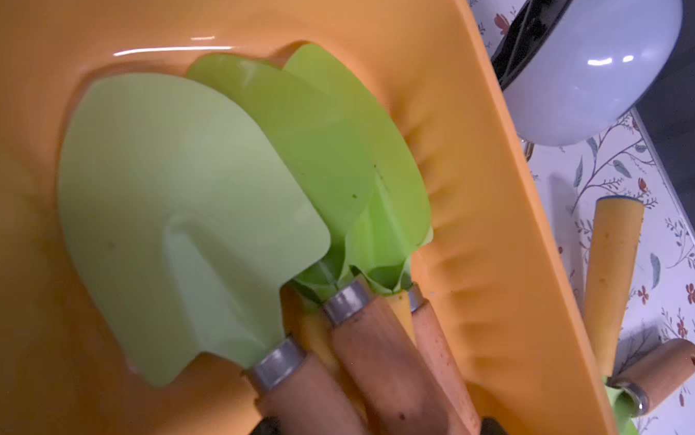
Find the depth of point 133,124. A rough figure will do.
12cm
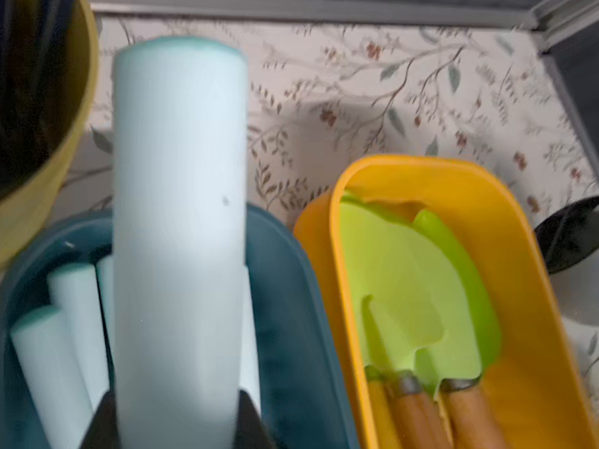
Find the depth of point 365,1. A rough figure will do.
47cm
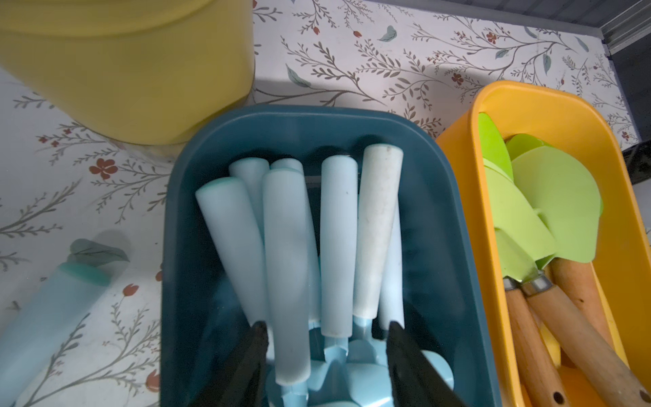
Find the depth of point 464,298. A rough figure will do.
14cm
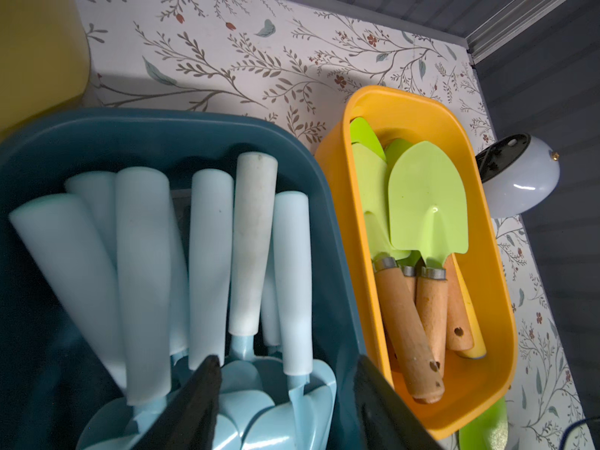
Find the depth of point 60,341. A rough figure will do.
12cm
